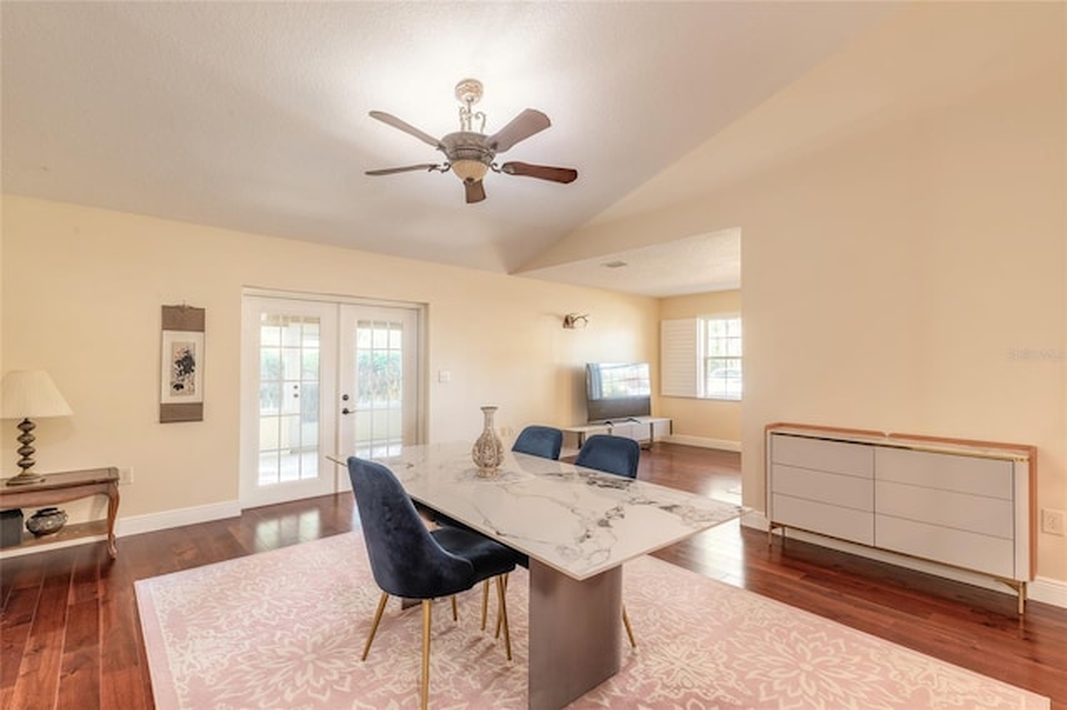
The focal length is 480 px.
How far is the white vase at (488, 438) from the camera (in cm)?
245.7
